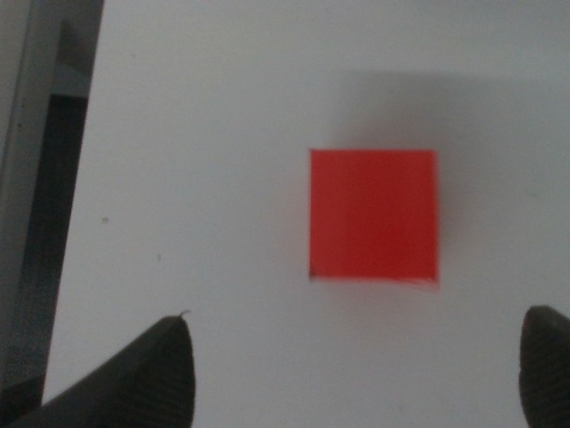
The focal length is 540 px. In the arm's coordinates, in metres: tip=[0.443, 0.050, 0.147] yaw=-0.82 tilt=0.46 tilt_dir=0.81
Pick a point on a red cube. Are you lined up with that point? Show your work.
Red cube: at (374, 209)
Spot straight below the gripper: (361, 299)
Gap right in the picture ~ 0.008 m
Gap up in the picture ~ 0.038 m
Picture right, in the arm's axes = (cos(yaw), sin(yaw)) = (cos(-0.82), sin(-0.82)) = (0.682, -0.731)
Picture up, in the arm's axes = (-sin(yaw), cos(yaw)) = (0.731, 0.682)
Move = gap right * picture right + gap up * picture up = 0.008 * (0.682, -0.731) + 0.038 * (0.731, 0.682) = (0.033, 0.020) m
Target = tip + move = (0.443, 0.050) + (0.033, 0.020) = (0.476, 0.070) m
Distance to move = sqrt(0.033**2 + 0.020**2) = 0.039 m
Lined up (within 0.02 m)? 0.039 >= 0.02, so no
